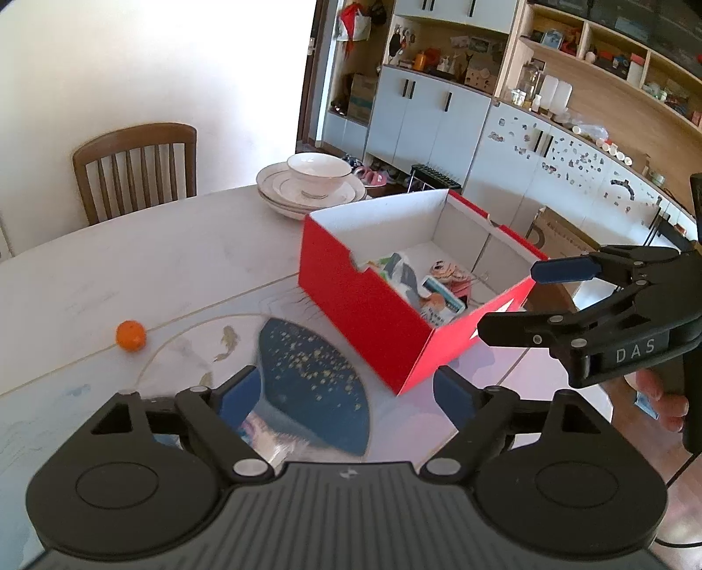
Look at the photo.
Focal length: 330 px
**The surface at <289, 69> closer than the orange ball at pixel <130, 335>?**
no

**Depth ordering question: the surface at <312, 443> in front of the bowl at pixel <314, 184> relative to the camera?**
yes

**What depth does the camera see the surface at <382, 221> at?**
46.3 cm

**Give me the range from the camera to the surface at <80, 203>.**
83.2 cm

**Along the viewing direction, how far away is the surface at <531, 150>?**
159.2 cm

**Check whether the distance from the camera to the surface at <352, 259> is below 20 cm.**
no

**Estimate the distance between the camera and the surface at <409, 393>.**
34.2 cm

